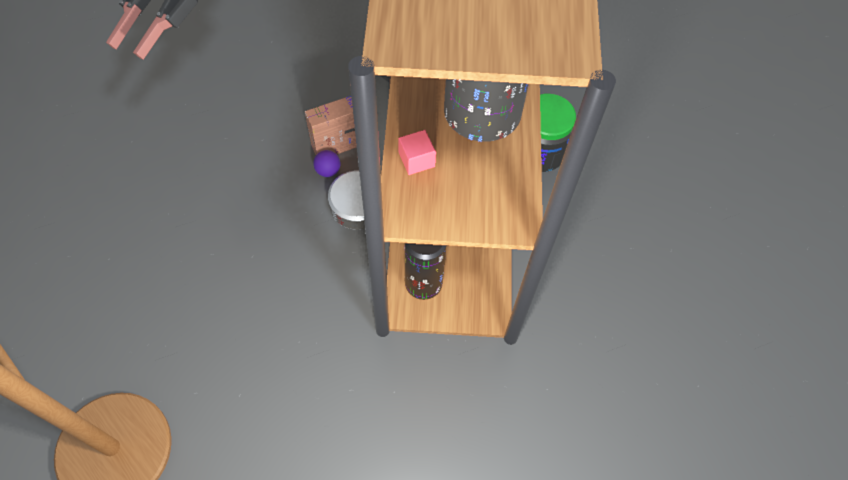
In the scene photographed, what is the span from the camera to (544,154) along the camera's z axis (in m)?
1.09

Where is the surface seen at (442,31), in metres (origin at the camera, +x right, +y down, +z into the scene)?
(0.014, -0.156, 0.553)

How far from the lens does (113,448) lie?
901mm

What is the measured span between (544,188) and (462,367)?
311 mm

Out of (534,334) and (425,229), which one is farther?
(534,334)

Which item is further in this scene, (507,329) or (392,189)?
(507,329)

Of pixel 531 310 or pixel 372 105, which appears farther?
pixel 531 310

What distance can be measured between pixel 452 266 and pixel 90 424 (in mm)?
499

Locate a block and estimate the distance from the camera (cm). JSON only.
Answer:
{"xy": [417, 152], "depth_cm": 78.3}

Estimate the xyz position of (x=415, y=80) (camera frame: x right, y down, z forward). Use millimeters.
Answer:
(-10, -187, 867)

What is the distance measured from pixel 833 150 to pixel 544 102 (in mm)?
483

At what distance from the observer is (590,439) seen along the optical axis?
949 mm

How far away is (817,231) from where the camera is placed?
109.8 centimetres

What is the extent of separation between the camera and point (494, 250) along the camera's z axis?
1.06 meters

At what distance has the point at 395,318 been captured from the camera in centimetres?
101.1

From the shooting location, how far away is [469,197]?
795mm

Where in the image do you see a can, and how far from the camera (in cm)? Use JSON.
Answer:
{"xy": [424, 269], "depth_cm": 93.4}

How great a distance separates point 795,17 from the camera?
1.30 meters

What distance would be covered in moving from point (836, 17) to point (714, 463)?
844mm
